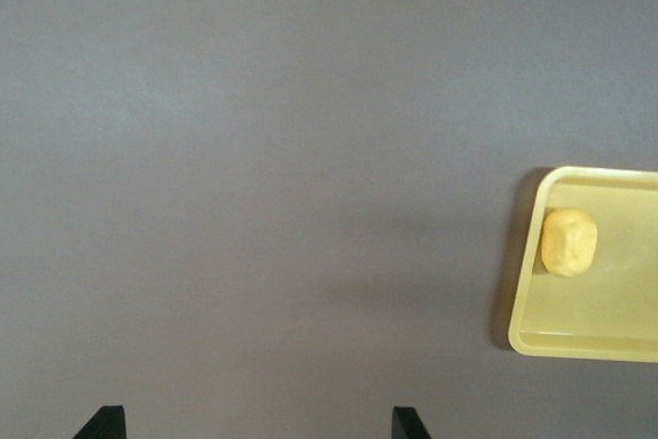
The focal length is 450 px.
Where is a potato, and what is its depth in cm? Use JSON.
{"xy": [568, 231], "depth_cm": 57.1}
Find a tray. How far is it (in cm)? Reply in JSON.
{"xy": [600, 313], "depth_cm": 63.7}
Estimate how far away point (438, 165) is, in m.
0.588
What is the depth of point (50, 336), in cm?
65.0
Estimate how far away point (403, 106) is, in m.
0.570
